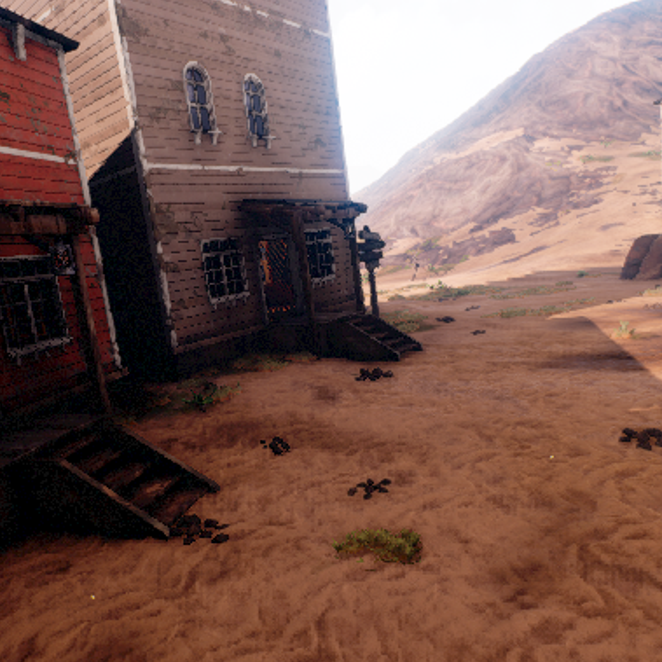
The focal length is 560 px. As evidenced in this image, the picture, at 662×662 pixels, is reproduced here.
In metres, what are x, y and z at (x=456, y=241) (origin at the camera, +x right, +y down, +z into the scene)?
(9.79, -7.17, 48.63)

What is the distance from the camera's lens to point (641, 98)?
5947cm

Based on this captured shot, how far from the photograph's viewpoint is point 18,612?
4.24 meters

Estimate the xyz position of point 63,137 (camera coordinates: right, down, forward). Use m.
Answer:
(-4.88, -3.50, 9.66)

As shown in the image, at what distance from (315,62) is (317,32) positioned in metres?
0.90

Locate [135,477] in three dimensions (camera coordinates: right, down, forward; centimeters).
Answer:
(-233, 174, 624)

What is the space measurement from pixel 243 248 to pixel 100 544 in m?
9.82

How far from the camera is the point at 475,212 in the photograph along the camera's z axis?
2126 inches

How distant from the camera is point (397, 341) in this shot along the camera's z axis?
13.9m

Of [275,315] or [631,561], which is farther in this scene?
[275,315]

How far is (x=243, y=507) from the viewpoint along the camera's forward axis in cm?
595

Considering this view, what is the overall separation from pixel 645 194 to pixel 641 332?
32084 millimetres

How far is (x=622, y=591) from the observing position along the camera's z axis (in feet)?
13.8

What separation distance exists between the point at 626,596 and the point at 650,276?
21.3 m

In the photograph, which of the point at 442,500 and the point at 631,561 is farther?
the point at 442,500

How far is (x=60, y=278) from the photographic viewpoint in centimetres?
921

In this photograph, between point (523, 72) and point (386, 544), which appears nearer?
point (386, 544)

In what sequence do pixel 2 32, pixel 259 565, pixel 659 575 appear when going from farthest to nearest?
pixel 2 32
pixel 259 565
pixel 659 575

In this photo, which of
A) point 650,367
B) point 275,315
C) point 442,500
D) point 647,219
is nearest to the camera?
point 442,500

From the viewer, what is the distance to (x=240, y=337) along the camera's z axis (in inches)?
558

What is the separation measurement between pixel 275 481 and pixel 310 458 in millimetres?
802

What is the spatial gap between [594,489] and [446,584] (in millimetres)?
2167

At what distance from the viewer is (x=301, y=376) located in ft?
37.8
